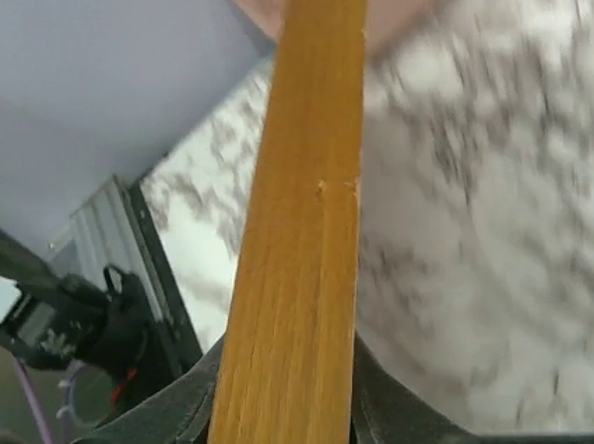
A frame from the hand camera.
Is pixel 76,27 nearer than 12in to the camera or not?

No.

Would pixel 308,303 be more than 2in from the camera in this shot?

Yes.

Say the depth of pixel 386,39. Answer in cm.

59.5cm.

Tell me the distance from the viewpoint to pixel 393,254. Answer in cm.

47.8cm.

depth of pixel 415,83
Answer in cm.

56.3cm.

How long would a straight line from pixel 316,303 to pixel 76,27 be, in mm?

674mm.

